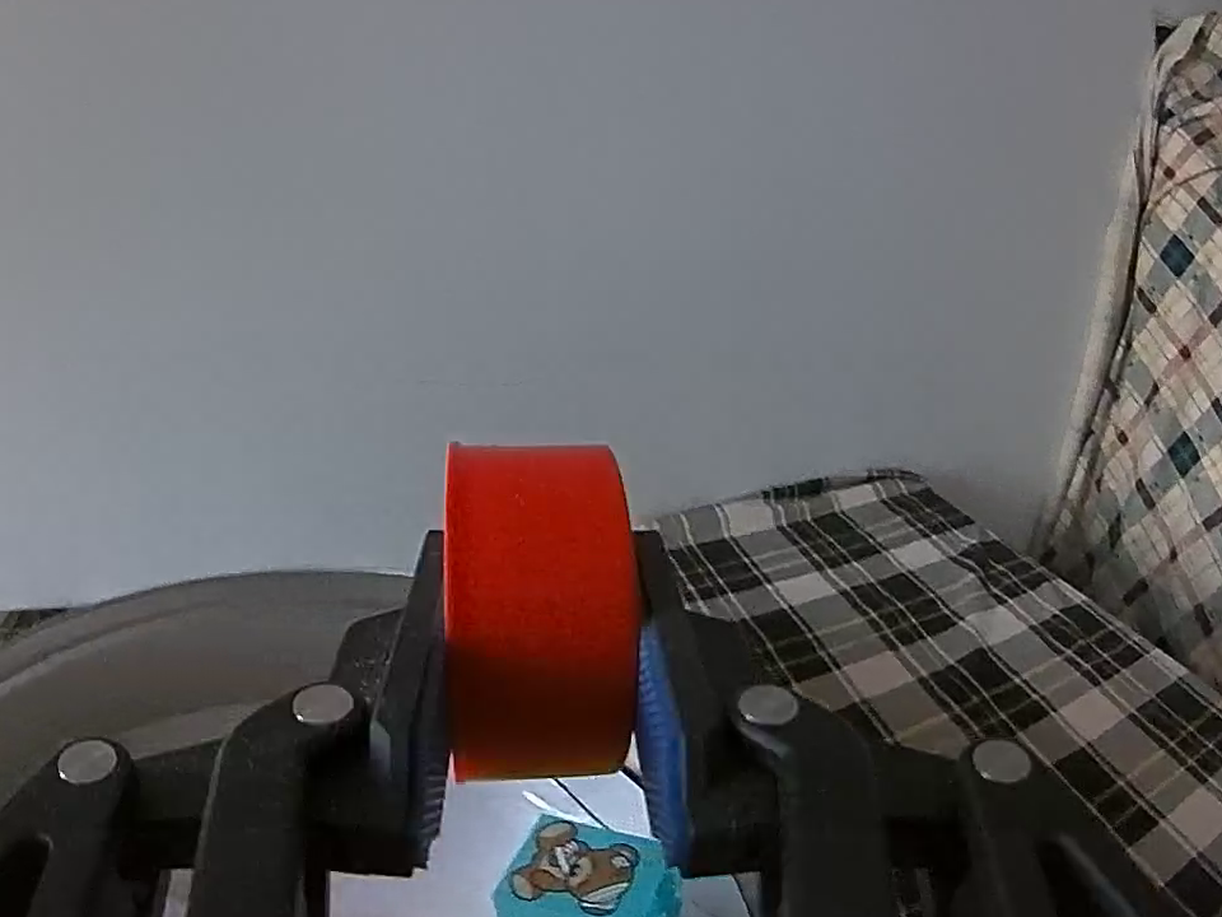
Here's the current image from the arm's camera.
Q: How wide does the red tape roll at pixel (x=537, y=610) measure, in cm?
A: 2.5
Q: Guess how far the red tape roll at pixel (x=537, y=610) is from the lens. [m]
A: 0.094
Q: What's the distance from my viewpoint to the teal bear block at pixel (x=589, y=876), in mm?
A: 165
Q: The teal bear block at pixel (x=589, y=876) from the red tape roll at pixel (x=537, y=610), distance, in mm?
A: 122
